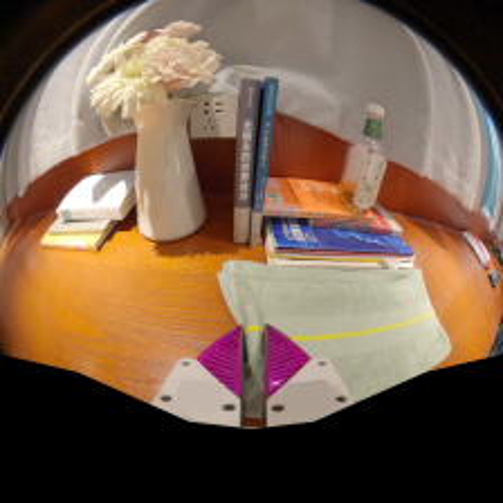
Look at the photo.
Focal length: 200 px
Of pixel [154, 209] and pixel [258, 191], pixel [154, 209] is lower.
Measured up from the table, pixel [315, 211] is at 5.3cm.
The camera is 20.0cm above the table.
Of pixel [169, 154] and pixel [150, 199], pixel [169, 154] is higher.
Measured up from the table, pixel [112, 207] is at 5.6cm.
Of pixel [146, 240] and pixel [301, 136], pixel [301, 136] is higher.
